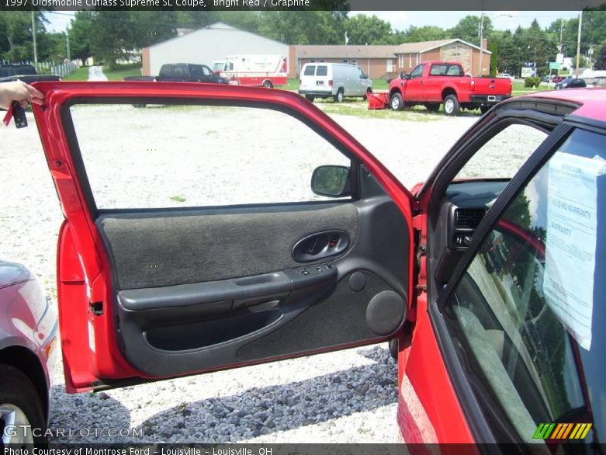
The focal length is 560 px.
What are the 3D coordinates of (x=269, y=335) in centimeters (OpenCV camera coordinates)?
(-16, 51, 260)

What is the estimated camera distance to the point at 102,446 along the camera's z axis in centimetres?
285

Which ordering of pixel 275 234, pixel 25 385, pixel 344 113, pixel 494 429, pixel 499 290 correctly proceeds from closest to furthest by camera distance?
pixel 494 429 < pixel 499 290 < pixel 25 385 < pixel 275 234 < pixel 344 113

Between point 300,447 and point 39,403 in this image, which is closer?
point 39,403

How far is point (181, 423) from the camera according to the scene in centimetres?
305

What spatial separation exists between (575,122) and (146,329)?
73.6 inches

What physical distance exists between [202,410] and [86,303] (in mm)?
1055

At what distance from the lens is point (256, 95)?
2491 mm

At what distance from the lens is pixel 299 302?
8.67ft

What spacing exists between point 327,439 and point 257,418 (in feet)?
1.40

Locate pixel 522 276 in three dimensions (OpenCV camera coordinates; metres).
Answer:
(0.64, 0.14, 1.63)

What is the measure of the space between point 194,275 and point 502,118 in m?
1.48

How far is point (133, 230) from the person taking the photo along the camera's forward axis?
2.51m

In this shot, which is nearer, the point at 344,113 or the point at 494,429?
the point at 494,429

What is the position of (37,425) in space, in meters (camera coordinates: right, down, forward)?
(-1.09, 0.81, 2.28)

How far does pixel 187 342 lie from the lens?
2.55 meters

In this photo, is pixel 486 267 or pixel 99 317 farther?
pixel 99 317

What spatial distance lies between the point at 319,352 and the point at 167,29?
214 ft

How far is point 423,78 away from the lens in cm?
2146

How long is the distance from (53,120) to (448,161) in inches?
68.3

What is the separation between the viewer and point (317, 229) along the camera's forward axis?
9.00 ft

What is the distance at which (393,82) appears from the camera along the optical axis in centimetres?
2349

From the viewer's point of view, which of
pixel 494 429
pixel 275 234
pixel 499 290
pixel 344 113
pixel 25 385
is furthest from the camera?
pixel 344 113
